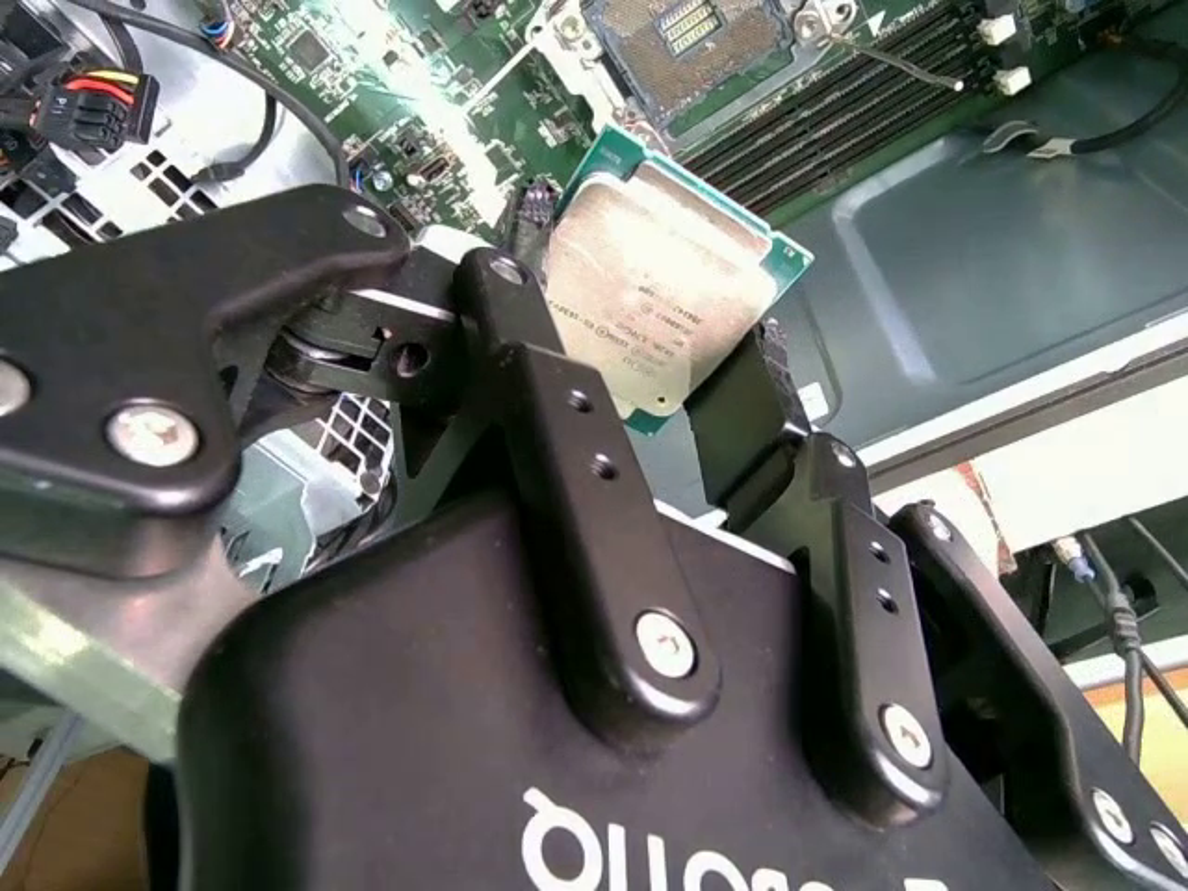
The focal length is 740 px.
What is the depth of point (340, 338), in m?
0.11
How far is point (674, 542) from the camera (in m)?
0.09
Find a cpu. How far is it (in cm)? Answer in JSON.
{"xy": [659, 279], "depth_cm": 14.3}
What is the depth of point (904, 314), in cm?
24.4
